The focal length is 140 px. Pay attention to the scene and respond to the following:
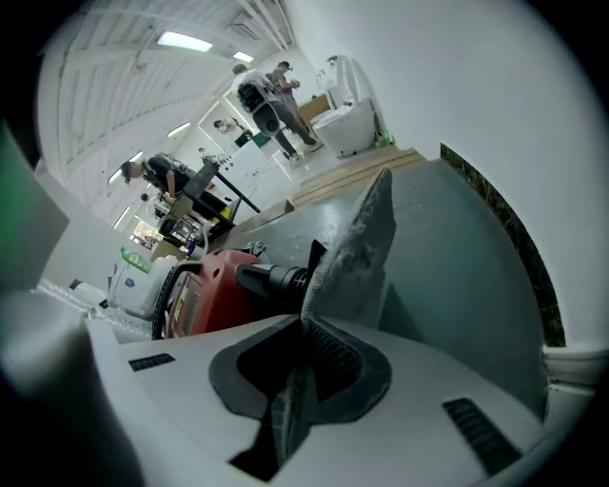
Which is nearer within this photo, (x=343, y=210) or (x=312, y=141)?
(x=343, y=210)

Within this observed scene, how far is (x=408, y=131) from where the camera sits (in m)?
0.706

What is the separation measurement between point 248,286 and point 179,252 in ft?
5.211

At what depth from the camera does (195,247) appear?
1.269m

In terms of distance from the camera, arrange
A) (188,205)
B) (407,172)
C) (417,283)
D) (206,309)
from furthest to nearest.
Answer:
(188,205) > (407,172) > (417,283) > (206,309)

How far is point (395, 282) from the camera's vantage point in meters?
0.395

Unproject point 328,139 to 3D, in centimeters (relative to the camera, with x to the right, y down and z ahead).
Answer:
(25.3, -110.8, 130.6)

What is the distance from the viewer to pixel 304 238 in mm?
698

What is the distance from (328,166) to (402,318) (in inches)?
62.99

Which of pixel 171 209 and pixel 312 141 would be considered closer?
pixel 171 209

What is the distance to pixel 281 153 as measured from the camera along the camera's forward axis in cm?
276.3

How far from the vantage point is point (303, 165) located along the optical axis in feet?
6.149

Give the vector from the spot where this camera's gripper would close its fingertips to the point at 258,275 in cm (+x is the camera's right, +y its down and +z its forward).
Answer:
(-4.3, -2.0, 4.4)

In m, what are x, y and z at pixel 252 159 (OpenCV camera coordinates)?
(-1.261, -2.074, 3.088)

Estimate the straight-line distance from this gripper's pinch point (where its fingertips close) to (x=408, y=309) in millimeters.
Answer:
402

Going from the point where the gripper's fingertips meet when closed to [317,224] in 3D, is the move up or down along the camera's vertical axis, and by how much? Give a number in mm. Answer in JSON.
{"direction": "up", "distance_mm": 150}

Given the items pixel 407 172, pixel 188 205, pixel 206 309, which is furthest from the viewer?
pixel 188 205

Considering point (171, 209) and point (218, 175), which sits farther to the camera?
point (218, 175)

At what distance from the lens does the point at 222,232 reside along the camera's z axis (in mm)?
1344

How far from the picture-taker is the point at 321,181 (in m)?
1.096

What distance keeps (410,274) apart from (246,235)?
101.0 cm

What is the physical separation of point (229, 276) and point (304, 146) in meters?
2.810

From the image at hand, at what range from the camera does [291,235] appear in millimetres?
757

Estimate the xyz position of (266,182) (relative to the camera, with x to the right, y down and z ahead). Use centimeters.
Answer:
(-62.9, -104.4, 225.0)

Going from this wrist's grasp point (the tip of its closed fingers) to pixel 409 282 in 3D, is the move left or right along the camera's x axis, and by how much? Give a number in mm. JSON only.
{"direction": "right", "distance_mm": 323}

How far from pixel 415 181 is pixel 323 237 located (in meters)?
0.508

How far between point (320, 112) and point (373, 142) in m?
1.221
